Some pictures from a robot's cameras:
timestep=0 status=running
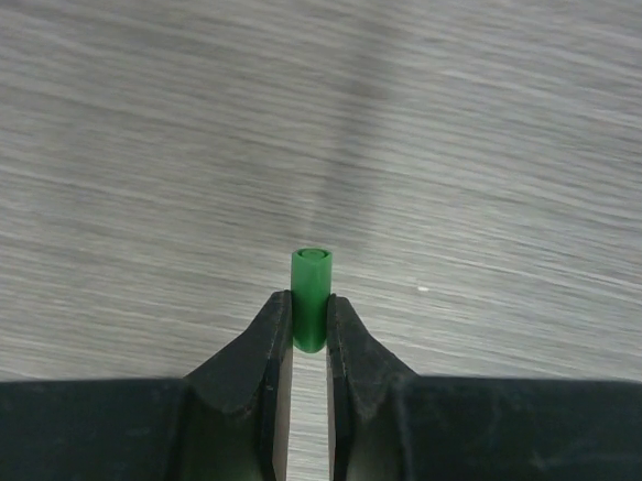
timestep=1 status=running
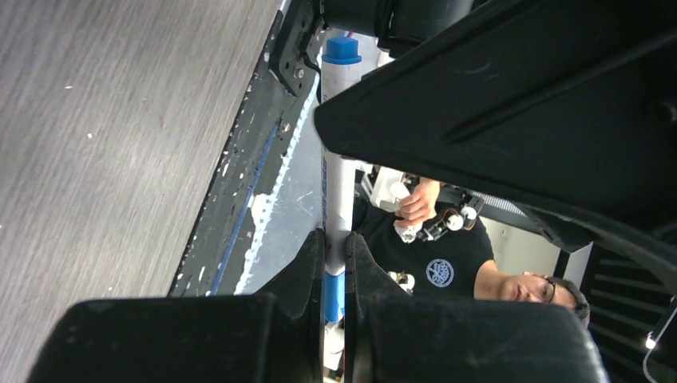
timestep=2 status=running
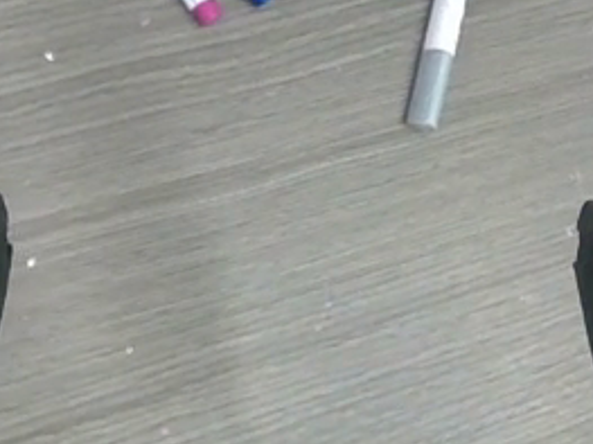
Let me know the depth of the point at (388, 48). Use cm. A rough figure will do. 38
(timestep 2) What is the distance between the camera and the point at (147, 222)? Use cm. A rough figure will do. 35
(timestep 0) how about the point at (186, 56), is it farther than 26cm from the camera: No.
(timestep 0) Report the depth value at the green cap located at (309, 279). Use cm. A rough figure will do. 14
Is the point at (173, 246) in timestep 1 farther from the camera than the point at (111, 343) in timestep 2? No.
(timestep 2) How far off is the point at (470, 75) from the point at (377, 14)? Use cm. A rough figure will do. 4
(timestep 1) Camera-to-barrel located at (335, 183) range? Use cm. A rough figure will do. 12
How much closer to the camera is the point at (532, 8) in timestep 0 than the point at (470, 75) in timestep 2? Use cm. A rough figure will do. 23
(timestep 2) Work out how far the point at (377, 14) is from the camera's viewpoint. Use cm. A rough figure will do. 37
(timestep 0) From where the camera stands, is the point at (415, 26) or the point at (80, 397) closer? point at (80, 397)
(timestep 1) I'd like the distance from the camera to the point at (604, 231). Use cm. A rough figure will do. 8
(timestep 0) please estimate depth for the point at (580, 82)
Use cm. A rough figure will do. 16
